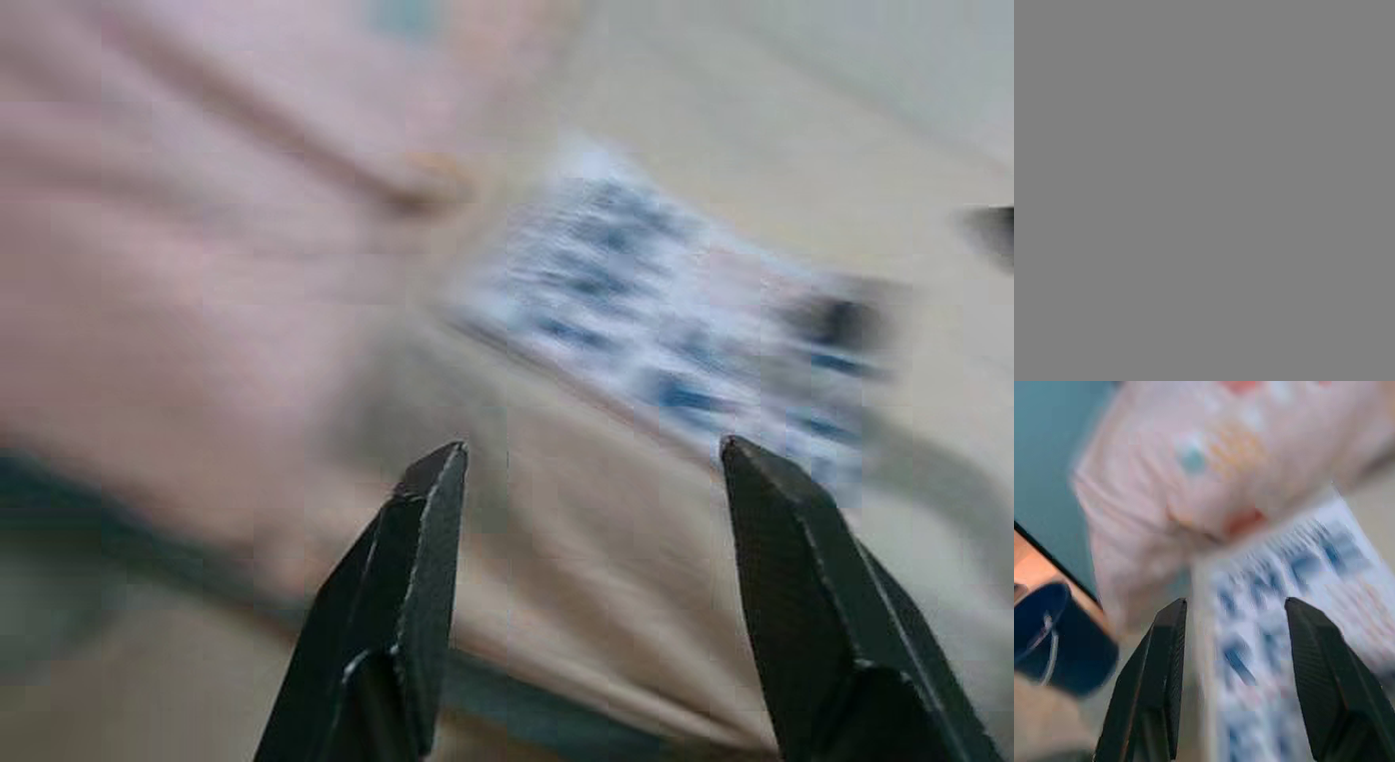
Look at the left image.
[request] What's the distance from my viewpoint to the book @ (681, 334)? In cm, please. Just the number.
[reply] 30.0
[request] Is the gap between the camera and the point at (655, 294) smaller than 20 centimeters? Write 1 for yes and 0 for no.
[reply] 0
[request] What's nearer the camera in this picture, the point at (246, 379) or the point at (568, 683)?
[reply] point at (246, 379)
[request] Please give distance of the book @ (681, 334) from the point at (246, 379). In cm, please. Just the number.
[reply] 20.0
